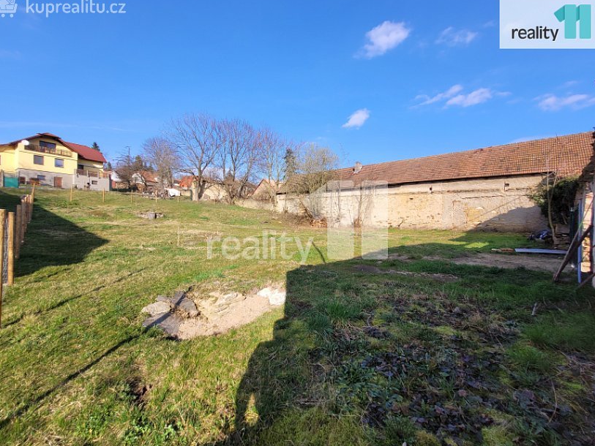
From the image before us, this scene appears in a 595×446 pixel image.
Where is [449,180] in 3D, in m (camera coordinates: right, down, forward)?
(10.27, -2.84, 16.69)

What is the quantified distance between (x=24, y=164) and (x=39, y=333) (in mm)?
43362

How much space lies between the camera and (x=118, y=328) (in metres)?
3.09

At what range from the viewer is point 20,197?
1642cm

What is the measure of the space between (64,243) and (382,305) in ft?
32.2

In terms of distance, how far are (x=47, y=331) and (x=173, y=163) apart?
34.8 m

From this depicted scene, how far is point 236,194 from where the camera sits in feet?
115

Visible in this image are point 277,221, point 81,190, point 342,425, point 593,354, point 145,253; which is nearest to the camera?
point 342,425

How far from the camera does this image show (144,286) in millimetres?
4572

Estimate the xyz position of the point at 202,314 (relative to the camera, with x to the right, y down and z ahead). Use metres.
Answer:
(-1.41, 1.36, 3.66)

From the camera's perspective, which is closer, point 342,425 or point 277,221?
point 342,425

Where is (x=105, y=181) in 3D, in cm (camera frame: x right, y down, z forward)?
(-2815, -605, 3630)

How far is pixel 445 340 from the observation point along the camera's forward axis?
281 centimetres

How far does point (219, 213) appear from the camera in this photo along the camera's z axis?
66.2 feet

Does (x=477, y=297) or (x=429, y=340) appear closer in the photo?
(x=429, y=340)

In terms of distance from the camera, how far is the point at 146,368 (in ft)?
7.86

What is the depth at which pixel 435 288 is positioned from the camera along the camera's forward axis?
15.0 ft

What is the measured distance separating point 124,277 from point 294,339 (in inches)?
165

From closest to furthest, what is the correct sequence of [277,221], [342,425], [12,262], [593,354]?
[342,425] < [593,354] < [12,262] < [277,221]

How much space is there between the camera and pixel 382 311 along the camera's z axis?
3609 millimetres

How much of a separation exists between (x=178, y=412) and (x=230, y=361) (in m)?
0.63

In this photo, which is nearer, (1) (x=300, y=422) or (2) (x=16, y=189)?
(1) (x=300, y=422)

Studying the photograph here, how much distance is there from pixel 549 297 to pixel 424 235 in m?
10.9
